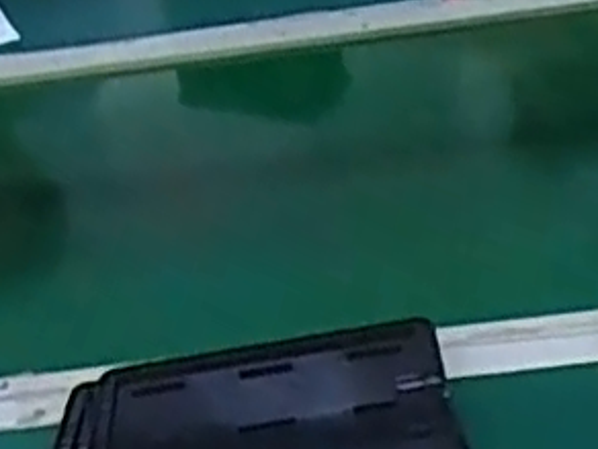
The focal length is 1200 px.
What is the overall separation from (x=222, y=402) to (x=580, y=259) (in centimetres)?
126.4

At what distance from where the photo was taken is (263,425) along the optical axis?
1.782ft

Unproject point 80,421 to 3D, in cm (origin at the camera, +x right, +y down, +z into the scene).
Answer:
(-10.5, 9.5, 58.0)

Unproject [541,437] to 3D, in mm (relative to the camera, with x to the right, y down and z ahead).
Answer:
(104, 91, 507)

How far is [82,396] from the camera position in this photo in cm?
59.6

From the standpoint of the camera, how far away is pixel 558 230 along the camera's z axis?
1.729m

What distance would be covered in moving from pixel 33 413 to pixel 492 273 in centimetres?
121.6

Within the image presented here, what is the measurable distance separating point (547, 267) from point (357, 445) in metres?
1.272

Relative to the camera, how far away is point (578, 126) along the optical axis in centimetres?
167.1

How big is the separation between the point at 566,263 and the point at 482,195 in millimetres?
167

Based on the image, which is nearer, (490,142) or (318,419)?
(318,419)

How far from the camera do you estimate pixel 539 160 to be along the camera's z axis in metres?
1.693

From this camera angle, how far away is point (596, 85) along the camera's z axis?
5.384 ft

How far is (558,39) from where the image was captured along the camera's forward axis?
1616 mm

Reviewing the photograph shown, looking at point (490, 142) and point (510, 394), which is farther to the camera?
point (490, 142)

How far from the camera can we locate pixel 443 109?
5.422 ft

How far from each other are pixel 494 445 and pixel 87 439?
191mm

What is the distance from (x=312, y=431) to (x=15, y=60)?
67.2 centimetres

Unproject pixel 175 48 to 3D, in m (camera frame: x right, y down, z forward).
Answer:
(-0.110, -0.157, 1.075)

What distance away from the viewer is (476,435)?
515 millimetres
